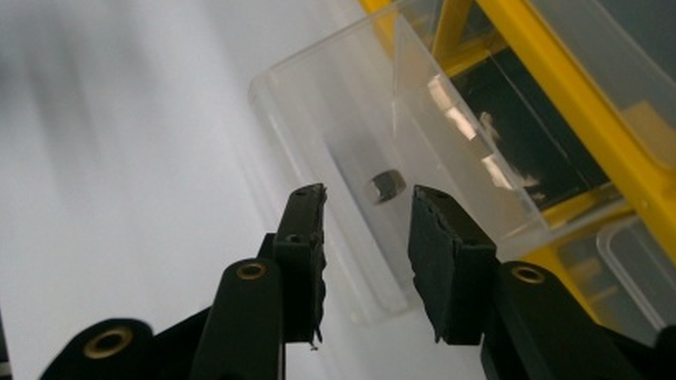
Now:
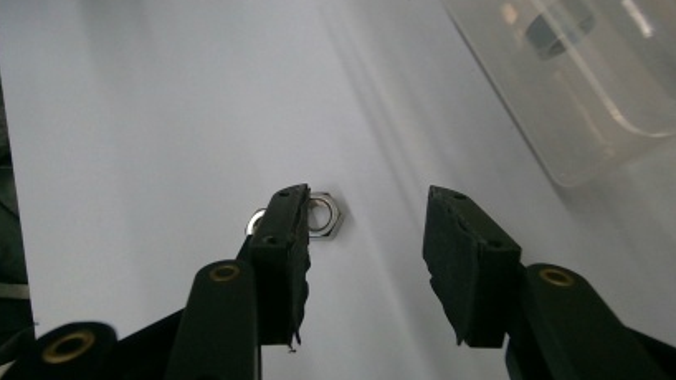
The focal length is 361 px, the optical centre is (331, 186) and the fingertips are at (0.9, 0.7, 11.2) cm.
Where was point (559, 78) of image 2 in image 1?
[386, 220]
